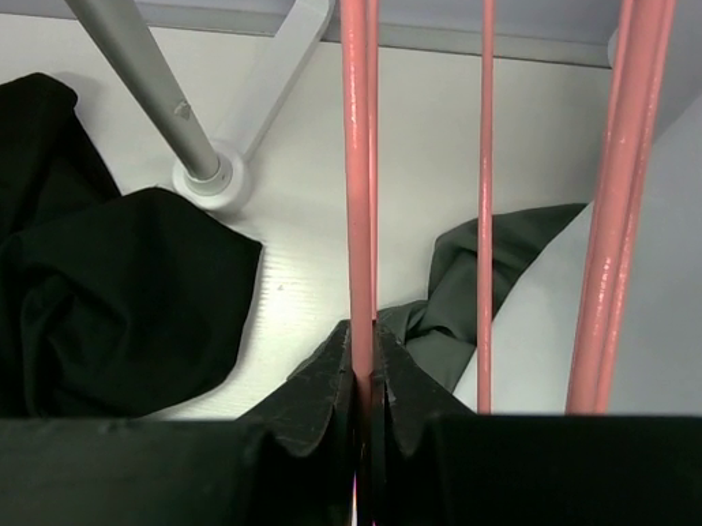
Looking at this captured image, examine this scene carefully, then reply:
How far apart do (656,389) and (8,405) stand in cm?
39.6

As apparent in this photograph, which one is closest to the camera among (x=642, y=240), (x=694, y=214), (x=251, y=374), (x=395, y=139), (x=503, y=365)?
(x=694, y=214)

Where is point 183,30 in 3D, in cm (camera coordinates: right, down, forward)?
(-14.6, -20.3, 46.7)

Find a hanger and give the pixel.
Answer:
[356, 138]

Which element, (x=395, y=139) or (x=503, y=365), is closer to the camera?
(x=503, y=365)

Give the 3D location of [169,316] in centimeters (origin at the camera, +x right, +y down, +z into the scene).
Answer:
(-12.7, 3.8, 38.0)

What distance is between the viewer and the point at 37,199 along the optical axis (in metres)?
0.415

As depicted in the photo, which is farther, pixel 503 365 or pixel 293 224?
pixel 293 224

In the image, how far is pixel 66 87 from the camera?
16.84 inches

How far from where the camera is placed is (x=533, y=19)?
17.68 inches

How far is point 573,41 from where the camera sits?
0.459 meters

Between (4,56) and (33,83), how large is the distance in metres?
0.070

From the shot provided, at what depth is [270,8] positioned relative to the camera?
0.471m

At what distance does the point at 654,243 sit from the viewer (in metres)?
0.282

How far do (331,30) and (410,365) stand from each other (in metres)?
0.422

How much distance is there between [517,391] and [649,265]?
0.411ft

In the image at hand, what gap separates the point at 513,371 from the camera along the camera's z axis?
0.360m

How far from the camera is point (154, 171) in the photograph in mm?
440
